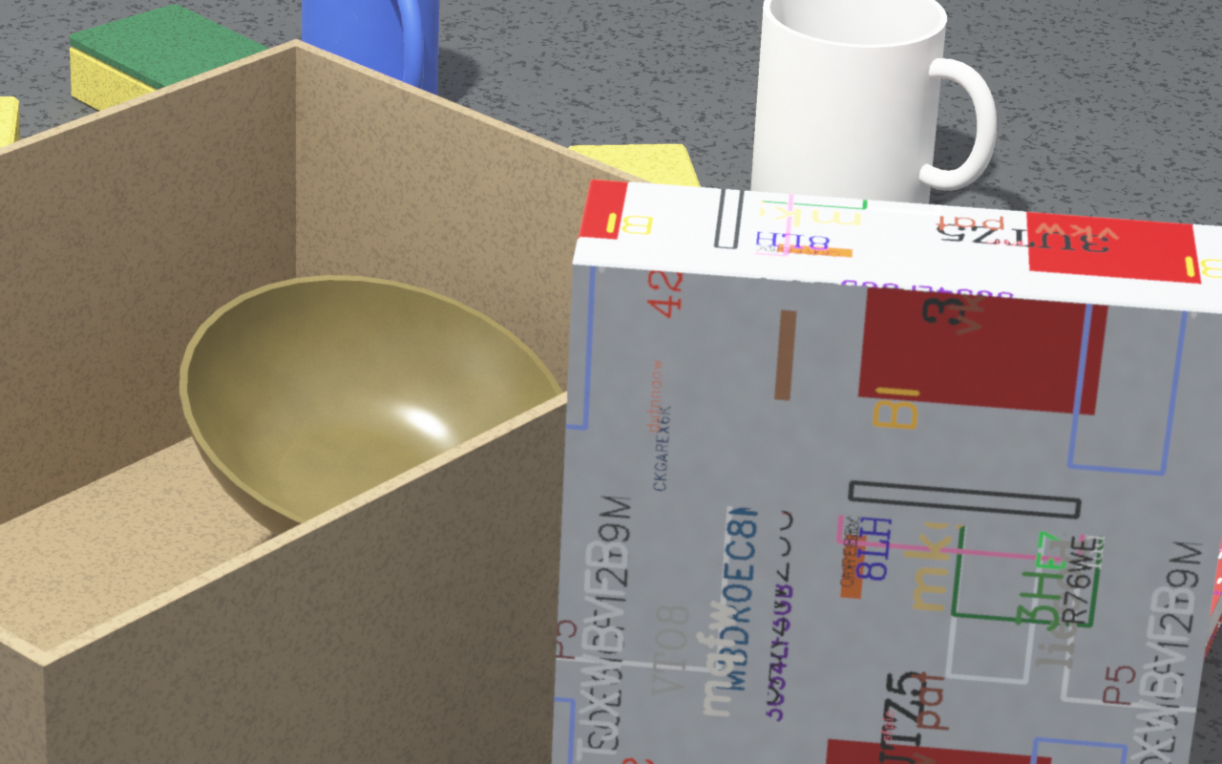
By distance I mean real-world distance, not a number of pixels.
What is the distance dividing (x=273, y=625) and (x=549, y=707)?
0.17 m

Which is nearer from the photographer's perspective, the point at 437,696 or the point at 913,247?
the point at 913,247

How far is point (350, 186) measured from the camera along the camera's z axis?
148.2cm

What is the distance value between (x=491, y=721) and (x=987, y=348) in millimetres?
302

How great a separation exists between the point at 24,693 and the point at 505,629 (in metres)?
0.22

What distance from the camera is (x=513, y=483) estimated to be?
3.924 ft

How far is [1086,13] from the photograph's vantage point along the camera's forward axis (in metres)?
2.00

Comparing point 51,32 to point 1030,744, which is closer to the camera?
point 1030,744

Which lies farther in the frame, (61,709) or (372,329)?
(372,329)

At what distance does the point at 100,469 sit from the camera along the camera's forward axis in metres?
1.47

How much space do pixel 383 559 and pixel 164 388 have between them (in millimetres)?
357

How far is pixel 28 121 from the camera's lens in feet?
5.92

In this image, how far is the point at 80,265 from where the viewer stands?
1.42 meters

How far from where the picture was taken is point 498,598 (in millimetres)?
1213

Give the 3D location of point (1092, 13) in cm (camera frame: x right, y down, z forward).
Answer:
(28.1, -21.5, 200.6)

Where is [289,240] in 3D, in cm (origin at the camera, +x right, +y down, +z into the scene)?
(-14.2, -6.3, 151.6)

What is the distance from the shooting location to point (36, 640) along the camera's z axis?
1361mm

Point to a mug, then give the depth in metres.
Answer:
(859, 101), 1.695 metres
